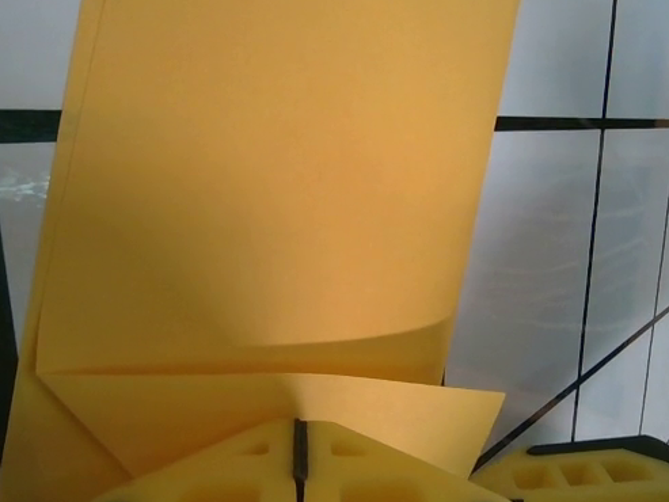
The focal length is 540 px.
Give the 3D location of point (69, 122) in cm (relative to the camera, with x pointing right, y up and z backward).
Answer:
(-3.4, 1.6, -6.6)

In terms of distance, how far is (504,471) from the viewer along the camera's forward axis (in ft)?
0.51

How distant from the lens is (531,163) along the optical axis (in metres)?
0.16

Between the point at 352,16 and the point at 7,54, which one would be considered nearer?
the point at 7,54

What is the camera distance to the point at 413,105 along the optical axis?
115mm

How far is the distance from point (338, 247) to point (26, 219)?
5.6 cm

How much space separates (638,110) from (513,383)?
128mm

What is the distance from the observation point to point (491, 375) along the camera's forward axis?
0.16m

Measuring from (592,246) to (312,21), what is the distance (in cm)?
15.8

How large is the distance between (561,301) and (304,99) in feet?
0.46

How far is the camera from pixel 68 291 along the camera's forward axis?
0.07 metres

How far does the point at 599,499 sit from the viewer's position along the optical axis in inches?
5.45

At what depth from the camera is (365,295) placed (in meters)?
0.11

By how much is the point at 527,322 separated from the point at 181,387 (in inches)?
5.00

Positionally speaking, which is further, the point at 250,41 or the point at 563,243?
the point at 563,243

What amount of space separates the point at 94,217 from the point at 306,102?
42 mm

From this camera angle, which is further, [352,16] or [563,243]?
[563,243]

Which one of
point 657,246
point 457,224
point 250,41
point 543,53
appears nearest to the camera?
point 250,41

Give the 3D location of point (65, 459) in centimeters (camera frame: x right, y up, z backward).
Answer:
(-3.8, -2.9, -7.2)

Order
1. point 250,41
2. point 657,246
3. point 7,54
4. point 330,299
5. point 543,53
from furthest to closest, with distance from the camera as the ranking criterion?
1. point 657,246
2. point 543,53
3. point 330,299
4. point 250,41
5. point 7,54

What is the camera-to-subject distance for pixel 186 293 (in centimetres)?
8.1

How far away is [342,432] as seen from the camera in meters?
0.09

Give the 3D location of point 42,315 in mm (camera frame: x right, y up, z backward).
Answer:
(-38, -8, -67)
